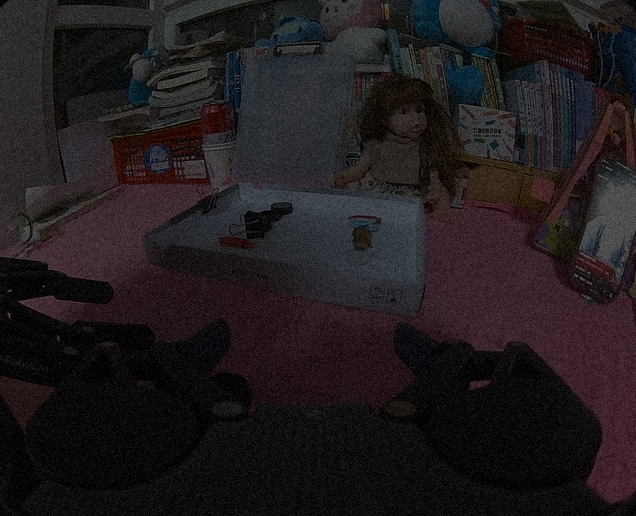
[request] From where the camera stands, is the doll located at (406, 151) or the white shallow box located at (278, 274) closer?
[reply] the white shallow box
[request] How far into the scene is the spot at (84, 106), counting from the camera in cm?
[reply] 54.4 cm
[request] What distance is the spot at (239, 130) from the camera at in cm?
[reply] 53.7 cm
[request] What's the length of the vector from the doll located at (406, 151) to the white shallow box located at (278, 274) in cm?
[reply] 31.3 cm
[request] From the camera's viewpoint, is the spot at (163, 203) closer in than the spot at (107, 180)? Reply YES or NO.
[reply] YES
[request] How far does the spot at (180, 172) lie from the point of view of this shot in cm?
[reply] 63.6 cm
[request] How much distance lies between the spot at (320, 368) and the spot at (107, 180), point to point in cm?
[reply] 80.8 cm
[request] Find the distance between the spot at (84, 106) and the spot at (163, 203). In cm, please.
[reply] 45.0 cm
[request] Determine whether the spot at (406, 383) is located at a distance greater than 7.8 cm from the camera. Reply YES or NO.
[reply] YES
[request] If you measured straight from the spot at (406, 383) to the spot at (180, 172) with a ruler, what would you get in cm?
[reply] 65.9 cm
